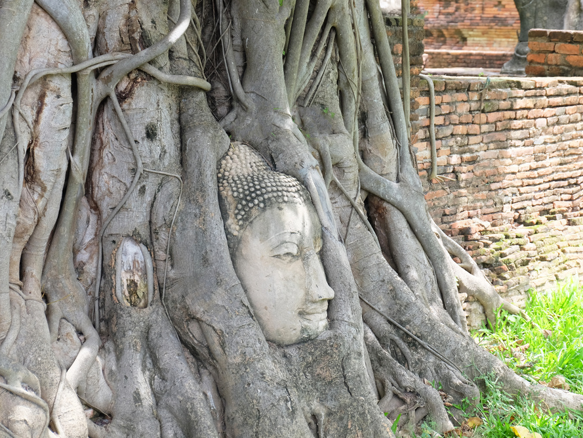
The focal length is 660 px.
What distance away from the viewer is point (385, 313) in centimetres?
359

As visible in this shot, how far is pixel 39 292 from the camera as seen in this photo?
8.46 ft

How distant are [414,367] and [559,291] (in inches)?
82.6

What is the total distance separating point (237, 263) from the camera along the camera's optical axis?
9.38 ft

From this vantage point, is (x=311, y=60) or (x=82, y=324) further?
(x=311, y=60)

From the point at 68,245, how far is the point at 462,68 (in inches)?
382

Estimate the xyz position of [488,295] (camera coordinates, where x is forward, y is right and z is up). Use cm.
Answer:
(449, 135, -52)

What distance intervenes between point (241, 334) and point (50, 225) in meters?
0.86

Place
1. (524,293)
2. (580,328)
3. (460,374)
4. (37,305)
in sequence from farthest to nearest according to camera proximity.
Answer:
1. (524,293)
2. (580,328)
3. (460,374)
4. (37,305)

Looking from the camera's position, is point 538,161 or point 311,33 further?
point 538,161

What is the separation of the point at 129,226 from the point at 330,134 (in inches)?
52.9

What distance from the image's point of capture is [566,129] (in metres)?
5.84

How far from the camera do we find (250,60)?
3.29 metres

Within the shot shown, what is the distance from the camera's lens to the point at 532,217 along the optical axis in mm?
5732

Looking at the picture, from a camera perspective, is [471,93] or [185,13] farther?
[471,93]

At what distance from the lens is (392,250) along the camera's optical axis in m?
4.00

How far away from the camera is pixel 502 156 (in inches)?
216

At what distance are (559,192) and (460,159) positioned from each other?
4.16 feet

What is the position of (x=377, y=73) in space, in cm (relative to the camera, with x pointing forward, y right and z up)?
(410, 53, 91)

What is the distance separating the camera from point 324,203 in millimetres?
3187

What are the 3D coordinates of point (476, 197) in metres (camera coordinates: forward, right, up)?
(5.41, 1.52, 0.17)

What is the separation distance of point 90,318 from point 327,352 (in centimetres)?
102

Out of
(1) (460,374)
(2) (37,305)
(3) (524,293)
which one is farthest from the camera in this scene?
(3) (524,293)
